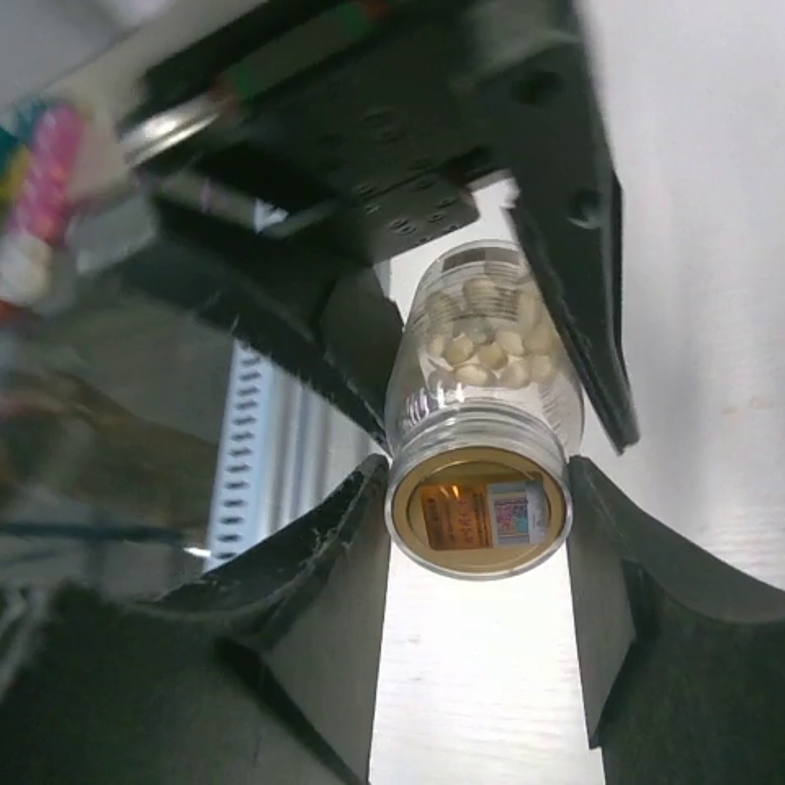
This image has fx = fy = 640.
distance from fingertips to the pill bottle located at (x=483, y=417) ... 22 mm
